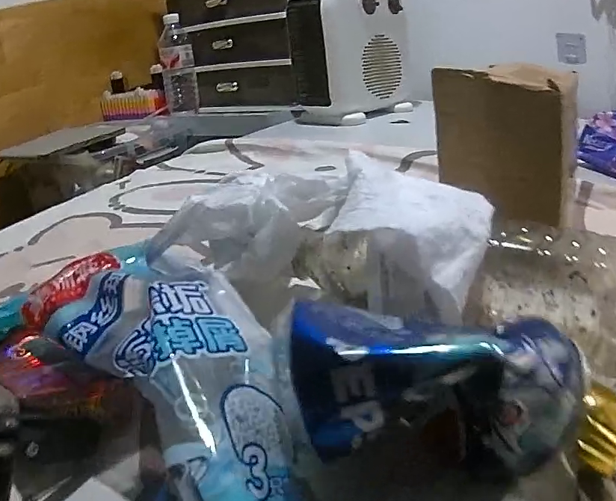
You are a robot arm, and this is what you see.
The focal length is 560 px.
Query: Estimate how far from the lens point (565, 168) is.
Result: ~13.4 inches
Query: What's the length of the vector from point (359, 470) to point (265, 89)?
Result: ~38.3 inches
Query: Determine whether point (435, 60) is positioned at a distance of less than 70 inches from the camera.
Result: yes
